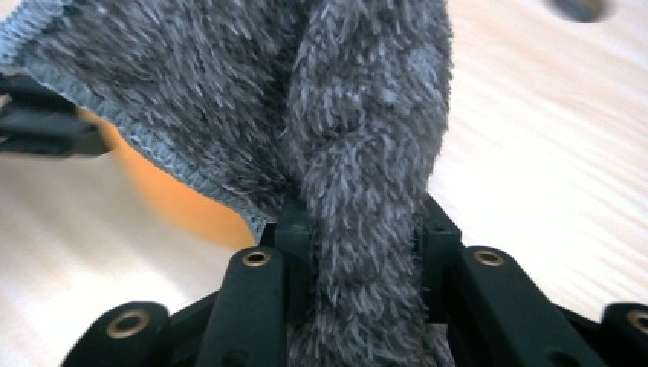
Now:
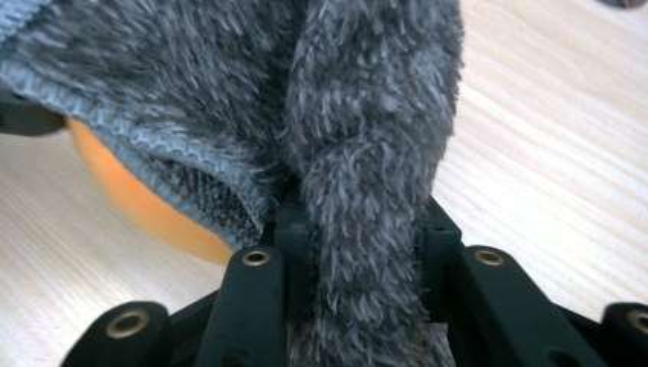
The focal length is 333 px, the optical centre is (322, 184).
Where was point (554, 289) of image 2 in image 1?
hidden
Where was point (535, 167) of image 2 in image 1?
[504, 169]
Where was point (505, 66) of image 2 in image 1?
[478, 78]
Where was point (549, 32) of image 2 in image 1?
[519, 47]
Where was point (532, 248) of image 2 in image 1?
[499, 242]
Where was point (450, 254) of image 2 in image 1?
on the gripper
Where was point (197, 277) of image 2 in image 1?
[202, 270]
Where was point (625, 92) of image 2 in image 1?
[588, 100]
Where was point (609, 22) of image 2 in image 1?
[573, 36]
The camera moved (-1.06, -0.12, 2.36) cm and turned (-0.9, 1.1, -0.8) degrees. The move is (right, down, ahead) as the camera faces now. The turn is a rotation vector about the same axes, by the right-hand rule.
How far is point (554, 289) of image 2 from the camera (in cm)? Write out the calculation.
Match in image 1: hidden, so can't triangulate
Estimated depth ≈ 16.8 cm
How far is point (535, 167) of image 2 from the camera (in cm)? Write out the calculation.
Match in image 1: (504, 169)
Lens distortion: small
Corrected for the turn = (504, 169) rotated by (0.9, -1.1, 0.8) degrees = (496, 166)
Parallax in x = 496 − 535 = -39 px
Pixels from centre = 496 − 322 = 174 px
Depth = (focal length × move right − pixels from centre × move ahead) / parallax = (333 × (-1.06) − 174 × 2.36) / (-39) = (-352.98 − 410.64) / (-39) = -763.62 / (-39) = 19.6 cm
